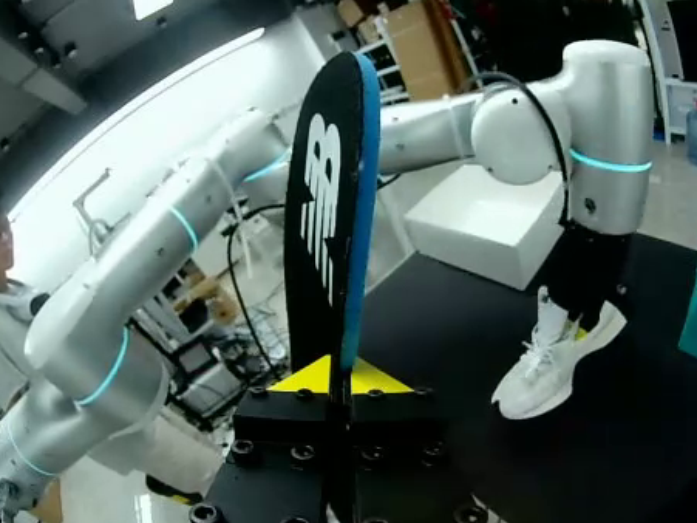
I want to know how far the spot at column 201, row 279 is from the camera. Measure in centimetres.
Answer:
Approx. 364.7 centimeters.
Tell which is farther away: the spot at column 447, row 44 or the spot at column 481, row 194.
Answer:
The spot at column 447, row 44.
Estimate the depth separation of the spot at column 87, row 112 relative to the spot at column 428, row 355. Measure in centimetres.
Answer:
Approx. 247.2 centimeters.
What's the camera depth reading for the spot at column 577, row 140 in centimetres?
Answer:
Approx. 24.7 centimeters.
